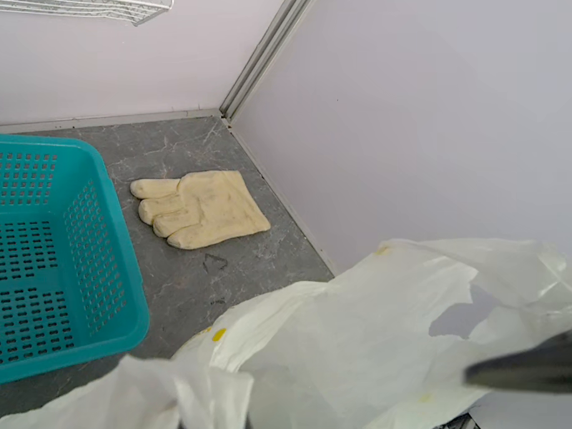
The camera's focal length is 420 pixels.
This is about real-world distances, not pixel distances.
A straight line from the point at (x=316, y=62) to the point at (x=388, y=204) would be 11.4 inches long.
A straight line from the point at (x=485, y=95) to the point at (x=537, y=183) would be 5.6 inches long.
A straight line from the point at (x=60, y=216) to the point at (x=469, y=163) would be 25.0 inches long.
From the viewpoint, the point at (x=388, y=204) is farther than the point at (x=485, y=95) by approximately 4.6 inches.
The point at (x=60, y=216) has a depth from the camera of 20.8 inches.
